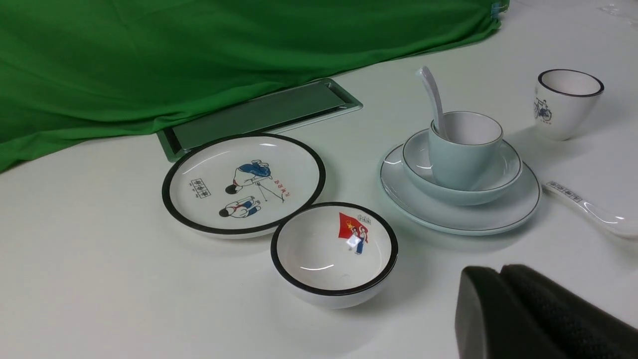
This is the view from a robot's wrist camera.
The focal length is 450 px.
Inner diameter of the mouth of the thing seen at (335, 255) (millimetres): 106
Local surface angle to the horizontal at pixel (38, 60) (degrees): 84
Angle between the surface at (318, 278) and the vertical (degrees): 60
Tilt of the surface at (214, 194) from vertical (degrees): 88
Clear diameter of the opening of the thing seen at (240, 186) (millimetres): 175
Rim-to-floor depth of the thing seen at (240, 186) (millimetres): 17
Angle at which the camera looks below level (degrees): 39
